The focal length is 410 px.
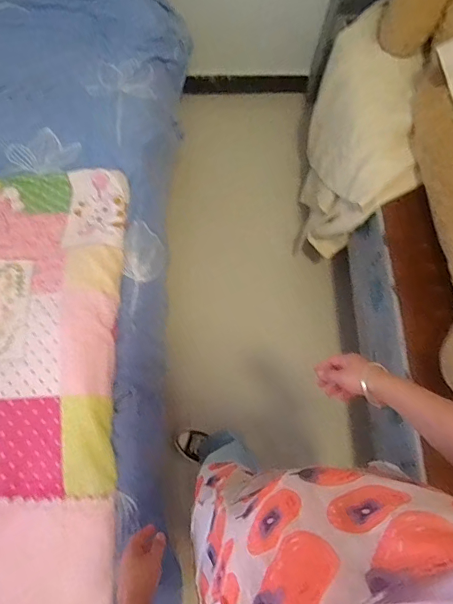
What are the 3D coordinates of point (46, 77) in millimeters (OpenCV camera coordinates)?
(-524, -651, 1176)

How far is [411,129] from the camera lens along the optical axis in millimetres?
1144

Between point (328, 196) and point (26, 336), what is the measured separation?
917 mm

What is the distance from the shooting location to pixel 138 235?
3.300 feet

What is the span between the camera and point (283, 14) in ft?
5.081

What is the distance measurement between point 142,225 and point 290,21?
1.098 metres

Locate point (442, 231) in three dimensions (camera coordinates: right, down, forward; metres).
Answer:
(0.519, -0.170, 1.020)

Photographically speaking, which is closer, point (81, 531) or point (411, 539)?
point (411, 539)

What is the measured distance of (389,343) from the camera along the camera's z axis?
1067 millimetres

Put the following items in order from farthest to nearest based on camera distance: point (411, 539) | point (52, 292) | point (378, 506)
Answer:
point (52, 292)
point (378, 506)
point (411, 539)

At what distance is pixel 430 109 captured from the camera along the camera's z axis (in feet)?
3.556

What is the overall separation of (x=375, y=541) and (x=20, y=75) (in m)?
1.399

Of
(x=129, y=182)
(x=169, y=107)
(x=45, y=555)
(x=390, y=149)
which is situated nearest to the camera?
(x=45, y=555)

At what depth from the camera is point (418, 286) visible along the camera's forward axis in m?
1.029

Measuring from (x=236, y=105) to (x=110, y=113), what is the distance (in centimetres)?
75.2

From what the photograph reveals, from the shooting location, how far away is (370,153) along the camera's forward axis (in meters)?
1.161

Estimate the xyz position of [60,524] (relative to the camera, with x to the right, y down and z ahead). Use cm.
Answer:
(-31.4, 42.0, 76.2)

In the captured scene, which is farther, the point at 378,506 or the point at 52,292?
the point at 52,292

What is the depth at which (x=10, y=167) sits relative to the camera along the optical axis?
1063 millimetres

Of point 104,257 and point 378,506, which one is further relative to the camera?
point 104,257

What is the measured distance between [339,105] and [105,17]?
0.743 m

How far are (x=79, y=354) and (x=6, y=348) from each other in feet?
0.562

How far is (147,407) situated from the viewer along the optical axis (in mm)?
937
